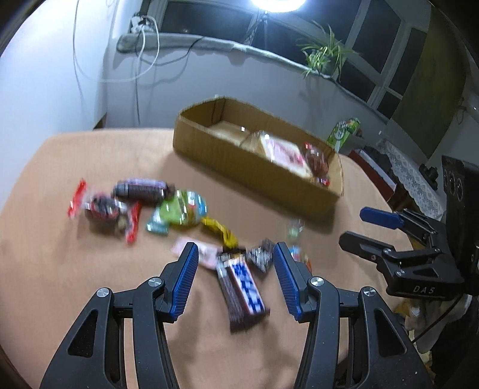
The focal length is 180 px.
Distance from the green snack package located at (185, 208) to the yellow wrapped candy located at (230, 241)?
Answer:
Around 5.9 centimeters.
